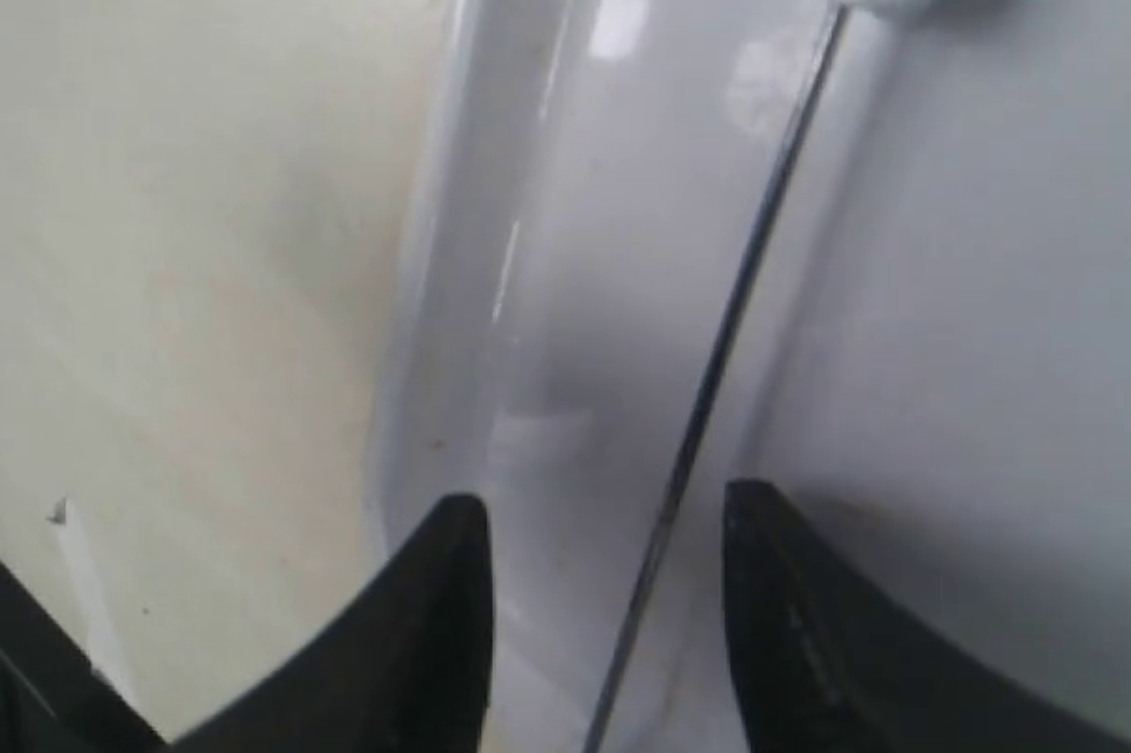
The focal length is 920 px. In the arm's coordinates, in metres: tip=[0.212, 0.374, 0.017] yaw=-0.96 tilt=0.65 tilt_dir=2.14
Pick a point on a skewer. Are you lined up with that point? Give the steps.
Skewer: at (714, 368)
Spot straight below the gripper: (703, 495)
Gap right in the picture: about 0.000 m
Gap up in the picture: about 0.021 m
Picture right, in the arm's axes = (cos(yaw), sin(yaw)) = (cos(-0.96), sin(-0.96)) = (0.574, -0.819)
Picture up, in the arm's axes = (-sin(yaw), cos(yaw)) = (0.819, 0.574)
Move = gap right * picture right + gap up * picture up = 0.000 * (0.574, -0.819) + 0.021 * (0.819, 0.574) = (0.017, 0.012) m
Target = tip + move = (0.212, 0.374) + (0.017, 0.012) = (0.229, 0.386) m
Distance to move = sqrt(0.017^2 + 0.012^2) = 0.021 m
Lined up (within 0.02 m)? 0.021 >= 0.02, so no
